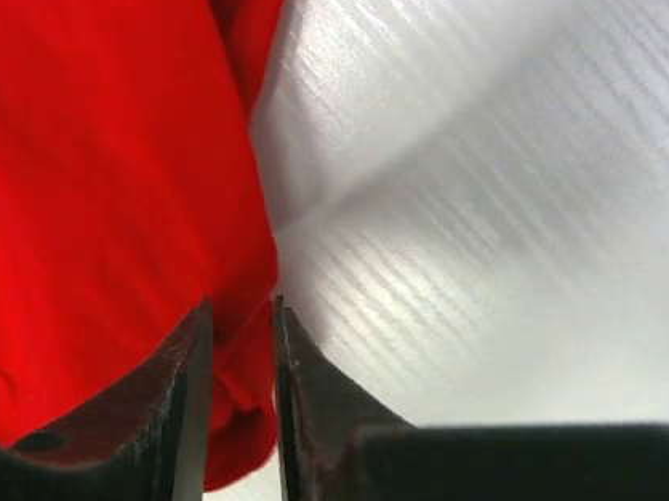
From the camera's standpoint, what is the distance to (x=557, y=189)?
0.161m

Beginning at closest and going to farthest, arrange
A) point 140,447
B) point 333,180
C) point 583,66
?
point 140,447 → point 583,66 → point 333,180

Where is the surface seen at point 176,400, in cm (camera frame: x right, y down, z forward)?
(-2.3, 2.2, 9.1)

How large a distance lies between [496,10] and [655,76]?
0.124 feet

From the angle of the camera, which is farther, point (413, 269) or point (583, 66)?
point (413, 269)

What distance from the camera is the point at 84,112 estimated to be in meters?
0.155

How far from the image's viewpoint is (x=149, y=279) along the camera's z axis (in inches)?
6.56

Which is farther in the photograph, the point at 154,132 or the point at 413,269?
the point at 413,269

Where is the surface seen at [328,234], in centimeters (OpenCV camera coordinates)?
(-0.2, -0.5, 17.9)

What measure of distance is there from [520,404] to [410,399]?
31mm

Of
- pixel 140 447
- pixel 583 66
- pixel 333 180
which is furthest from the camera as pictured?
pixel 333 180

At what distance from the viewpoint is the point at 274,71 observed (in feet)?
0.537

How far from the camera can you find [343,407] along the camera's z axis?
8.8 cm

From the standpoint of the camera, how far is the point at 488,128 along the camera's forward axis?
15.8 centimetres

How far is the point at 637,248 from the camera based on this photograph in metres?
0.162

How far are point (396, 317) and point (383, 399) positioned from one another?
1.15 inches

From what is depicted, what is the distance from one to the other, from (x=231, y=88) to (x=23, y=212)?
6.8 cm

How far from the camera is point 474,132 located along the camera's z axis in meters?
0.159

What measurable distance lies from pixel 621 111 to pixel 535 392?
80 mm

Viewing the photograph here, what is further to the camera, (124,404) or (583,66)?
(583,66)

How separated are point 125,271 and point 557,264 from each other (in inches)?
4.49

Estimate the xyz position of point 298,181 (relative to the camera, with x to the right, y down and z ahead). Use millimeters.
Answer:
(-10, -19, 174)

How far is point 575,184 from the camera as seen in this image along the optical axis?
159mm
